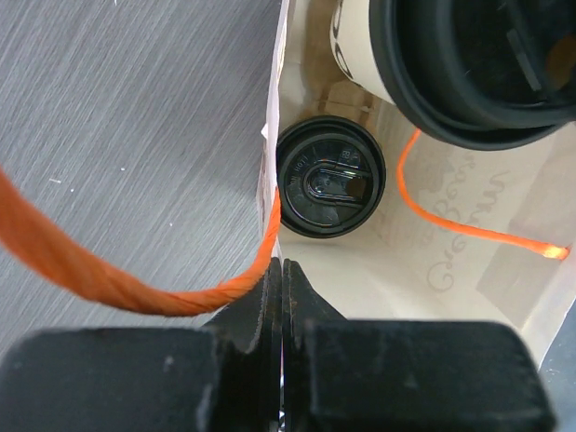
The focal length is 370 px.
In this picture, how far from the camera is the surface at (x=308, y=40)?
A. 272.2 cm
B. 135.6 cm
C. 67.5 cm
D. 33.6 cm
D
What's the length of the vector from the surface at (x=301, y=64) to the surface at (x=308, y=40)?
2.2 cm
Length of the straight line joining the surface at (x=245, y=244) and the surface at (x=205, y=421)?
A. 92.1 cm
B. 144.6 cm
C. 58.7 cm
D. 37.4 cm
D
How far does the camera sit from the surface at (x=151, y=168)?
A. 36.7 cm
B. 18.4 cm
C. 73.1 cm
A
what is distance of the surface at (x=301, y=64) to the camera
A. 78.2 cm
B. 118.4 cm
C. 34.1 cm
D. 51.7 cm
C
The surface at (x=463, y=276) and the surface at (x=205, y=421): which one is nearer to the camera?
A. the surface at (x=205, y=421)
B. the surface at (x=463, y=276)
A
Find the depth of the surface at (x=245, y=244).
A. 26.5 cm
B. 60.7 cm
C. 91.8 cm
D. 40.1 cm
D
